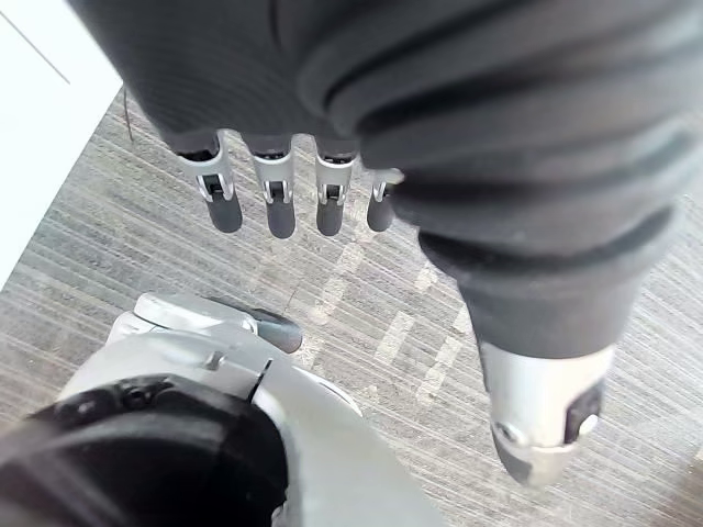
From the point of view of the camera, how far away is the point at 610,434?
74.4cm

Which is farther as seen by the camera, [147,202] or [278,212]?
[147,202]

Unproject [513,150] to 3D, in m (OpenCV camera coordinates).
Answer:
(0.024, -0.019, 0.051)

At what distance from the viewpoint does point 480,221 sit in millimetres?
59

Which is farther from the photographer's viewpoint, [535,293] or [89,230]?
[89,230]

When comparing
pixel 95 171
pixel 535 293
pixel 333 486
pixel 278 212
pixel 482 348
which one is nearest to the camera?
pixel 535 293

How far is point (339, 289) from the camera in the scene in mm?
671

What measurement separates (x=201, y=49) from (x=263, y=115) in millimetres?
17

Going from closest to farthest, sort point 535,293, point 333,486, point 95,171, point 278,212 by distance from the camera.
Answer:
point 535,293
point 333,486
point 278,212
point 95,171

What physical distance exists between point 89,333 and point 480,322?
2.456ft

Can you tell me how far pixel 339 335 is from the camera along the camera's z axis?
67.2cm

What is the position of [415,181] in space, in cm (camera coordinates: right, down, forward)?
(1.1, -1.8, 6.5)

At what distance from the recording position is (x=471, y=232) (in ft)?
0.20

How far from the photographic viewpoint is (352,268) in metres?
0.67

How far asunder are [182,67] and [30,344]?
786mm

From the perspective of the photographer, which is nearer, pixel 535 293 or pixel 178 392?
pixel 535 293

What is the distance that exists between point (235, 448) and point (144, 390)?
44 mm

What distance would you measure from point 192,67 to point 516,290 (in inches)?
3.03

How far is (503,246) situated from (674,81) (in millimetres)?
32

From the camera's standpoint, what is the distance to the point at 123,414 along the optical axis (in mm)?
115

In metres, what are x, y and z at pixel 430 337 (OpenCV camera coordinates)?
(0.145, 0.133, 0.688)

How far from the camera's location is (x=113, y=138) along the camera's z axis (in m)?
0.61

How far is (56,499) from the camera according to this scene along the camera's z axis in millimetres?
88
